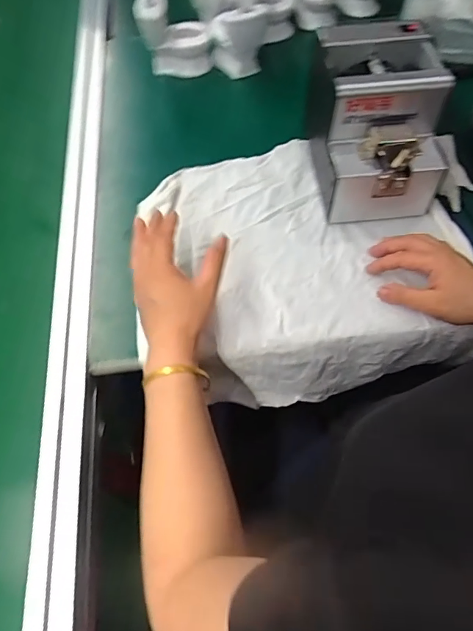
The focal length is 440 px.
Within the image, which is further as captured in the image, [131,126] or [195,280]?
[131,126]

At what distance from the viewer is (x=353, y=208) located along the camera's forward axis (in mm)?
532

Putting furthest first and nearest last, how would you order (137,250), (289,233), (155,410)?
(289,233)
(137,250)
(155,410)

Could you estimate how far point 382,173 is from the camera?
491 millimetres

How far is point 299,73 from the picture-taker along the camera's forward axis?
737 millimetres

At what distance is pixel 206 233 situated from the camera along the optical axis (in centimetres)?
54.9

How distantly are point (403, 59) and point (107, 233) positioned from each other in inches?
16.41

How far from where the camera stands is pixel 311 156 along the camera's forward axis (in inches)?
23.52

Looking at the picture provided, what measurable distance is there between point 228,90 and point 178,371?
1.826 ft

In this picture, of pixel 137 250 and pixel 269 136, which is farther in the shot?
pixel 269 136

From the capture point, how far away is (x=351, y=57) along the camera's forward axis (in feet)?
1.66

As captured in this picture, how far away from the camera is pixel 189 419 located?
39.3cm

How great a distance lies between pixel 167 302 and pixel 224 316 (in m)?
0.09

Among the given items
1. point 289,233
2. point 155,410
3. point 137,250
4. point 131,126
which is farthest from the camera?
point 131,126

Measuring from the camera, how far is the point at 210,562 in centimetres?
32.3

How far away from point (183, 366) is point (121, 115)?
0.57m

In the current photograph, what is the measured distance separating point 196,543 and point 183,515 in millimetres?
23

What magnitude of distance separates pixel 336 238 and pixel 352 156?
0.314 feet

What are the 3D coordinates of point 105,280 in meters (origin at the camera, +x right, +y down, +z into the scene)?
(-0.156, -0.041, 0.530)

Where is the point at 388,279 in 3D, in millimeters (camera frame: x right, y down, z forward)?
(172, -41, 501)

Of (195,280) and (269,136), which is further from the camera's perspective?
(269,136)

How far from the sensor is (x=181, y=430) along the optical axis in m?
0.39

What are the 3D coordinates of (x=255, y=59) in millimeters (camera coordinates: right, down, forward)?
(30, -397, 684)
